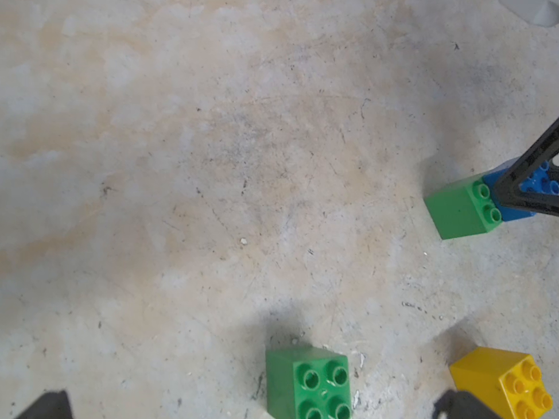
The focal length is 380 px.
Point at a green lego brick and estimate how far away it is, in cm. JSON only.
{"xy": [310, 407], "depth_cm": 18.4}
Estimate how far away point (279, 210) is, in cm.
24.4
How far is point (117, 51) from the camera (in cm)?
23.2
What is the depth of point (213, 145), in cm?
23.9
